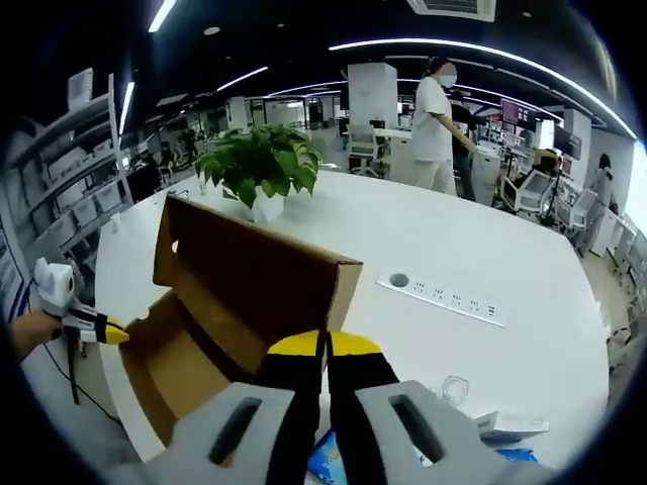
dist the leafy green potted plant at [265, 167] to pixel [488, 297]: 62 cm.
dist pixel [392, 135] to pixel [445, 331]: 292 cm.
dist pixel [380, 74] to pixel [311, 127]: 251 cm.
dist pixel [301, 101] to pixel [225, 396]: 659 cm.
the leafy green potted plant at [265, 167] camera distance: 53 cm.
